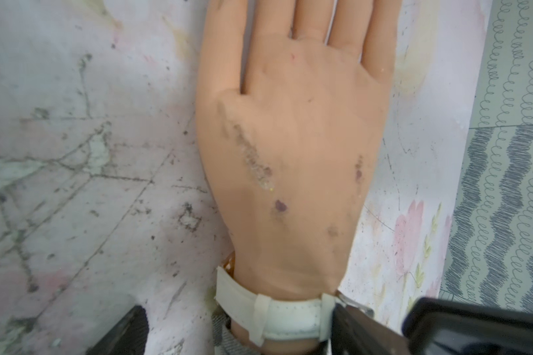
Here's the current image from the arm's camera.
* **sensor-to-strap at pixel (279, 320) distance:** 87 mm.
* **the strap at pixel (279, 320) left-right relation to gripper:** Right.
